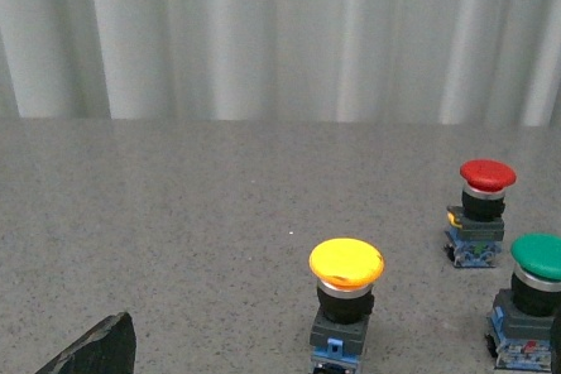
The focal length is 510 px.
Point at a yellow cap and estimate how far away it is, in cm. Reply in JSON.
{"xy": [348, 264], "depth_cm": 26.1}
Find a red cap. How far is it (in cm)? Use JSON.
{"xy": [488, 176], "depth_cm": 35.4}
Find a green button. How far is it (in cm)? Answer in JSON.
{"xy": [547, 255], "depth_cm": 26.8}
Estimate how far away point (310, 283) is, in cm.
36.8
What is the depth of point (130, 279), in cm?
36.7
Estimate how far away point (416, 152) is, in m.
0.60
